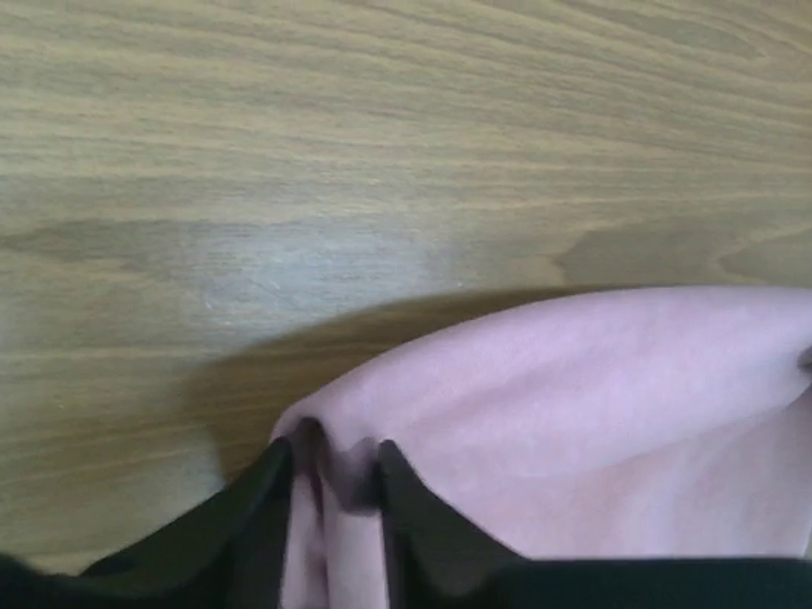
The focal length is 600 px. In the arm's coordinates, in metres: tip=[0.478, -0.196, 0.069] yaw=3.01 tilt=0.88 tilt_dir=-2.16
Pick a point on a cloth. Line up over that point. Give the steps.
Cloth: at (625, 423)
Where the gripper would land: (314, 443)
Gap right in the image ≈ 0.136 m
Gap up in the image ≈ -0.009 m (as if seen from straight overhead; perspective puts the point's pixel above the landing spot)
Image right, in the arm's axes = (cos(yaw), sin(yaw)) = (cos(3.01), sin(3.01)) = (-0.991, 0.131)
Image up, in the arm's axes = (-sin(yaw), cos(yaw)) = (-0.131, -0.991)
Move = gap right · image right + gap up · image up = 0.136 · (-0.991, 0.131) + (-0.009) · (-0.131, -0.991) = (-0.134, 0.027) m
Goal = tip + move = (0.478, -0.196) + (-0.134, 0.027) = (0.344, -0.169) m
Length of the move = √((-0.134)² + 0.027²) = 0.137 m
Already lined up (within 0.02 m)? 0.137 ≥ 0.02, so no
